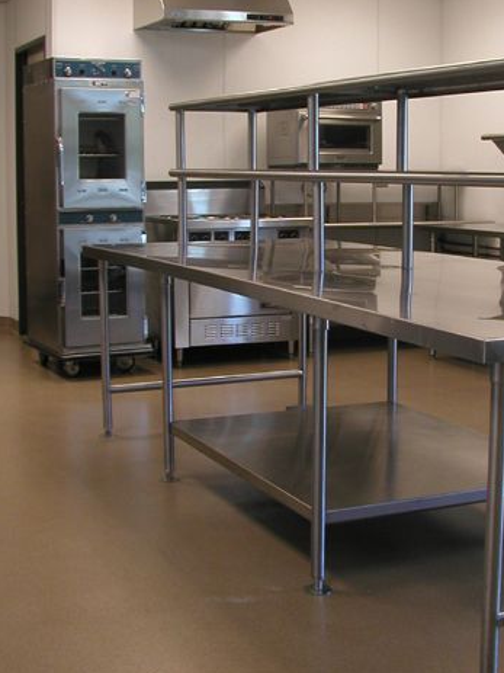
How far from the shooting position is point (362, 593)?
3117mm

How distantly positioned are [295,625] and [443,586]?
0.50 metres

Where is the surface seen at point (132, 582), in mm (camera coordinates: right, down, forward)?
(-340, 703, 3237)

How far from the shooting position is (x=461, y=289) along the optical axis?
10.1 ft

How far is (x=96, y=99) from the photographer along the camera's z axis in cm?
619

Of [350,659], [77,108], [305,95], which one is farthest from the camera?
[77,108]

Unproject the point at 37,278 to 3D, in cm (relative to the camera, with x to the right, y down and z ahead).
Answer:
(-129, -35, 673)

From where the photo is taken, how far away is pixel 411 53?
7.69 meters

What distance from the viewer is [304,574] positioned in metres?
3.27

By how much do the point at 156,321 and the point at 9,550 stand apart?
3.36 meters

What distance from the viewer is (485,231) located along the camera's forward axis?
649 cm

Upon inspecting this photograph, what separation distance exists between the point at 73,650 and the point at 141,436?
214 centimetres

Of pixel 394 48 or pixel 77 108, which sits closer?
pixel 77 108

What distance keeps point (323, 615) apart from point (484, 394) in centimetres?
296

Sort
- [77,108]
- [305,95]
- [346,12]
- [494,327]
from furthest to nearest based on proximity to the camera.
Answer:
[346,12] > [77,108] > [305,95] > [494,327]

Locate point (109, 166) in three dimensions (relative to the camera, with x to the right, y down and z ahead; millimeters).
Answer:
(-830, -993, 6489)

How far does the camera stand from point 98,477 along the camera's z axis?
4306 mm

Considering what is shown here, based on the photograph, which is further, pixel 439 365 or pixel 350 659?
pixel 439 365

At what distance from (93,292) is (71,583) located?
3.35m

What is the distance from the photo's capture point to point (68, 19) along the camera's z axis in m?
6.72

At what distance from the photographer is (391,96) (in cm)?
376

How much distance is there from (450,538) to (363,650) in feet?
2.94

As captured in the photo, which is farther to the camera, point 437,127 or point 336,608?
point 437,127
